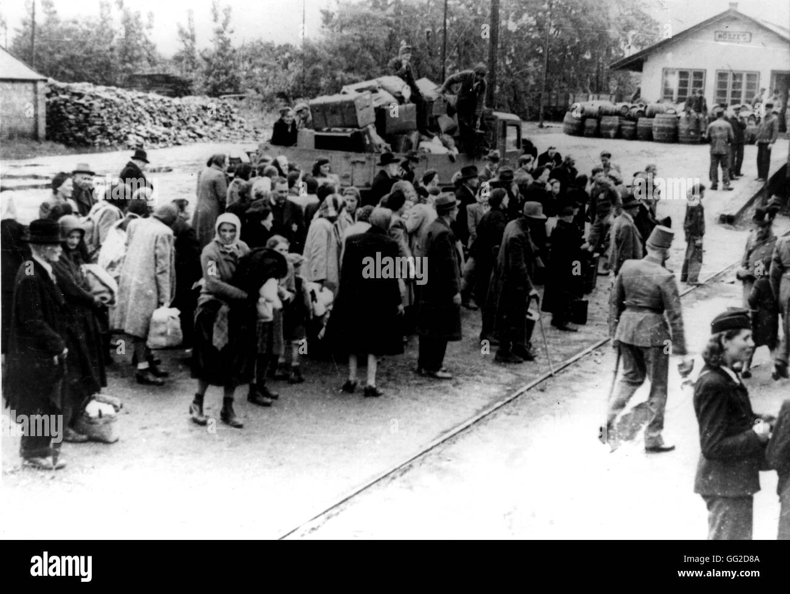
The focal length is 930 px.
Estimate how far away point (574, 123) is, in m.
12.141
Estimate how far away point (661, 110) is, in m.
11.539
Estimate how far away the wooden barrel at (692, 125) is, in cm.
1095.3
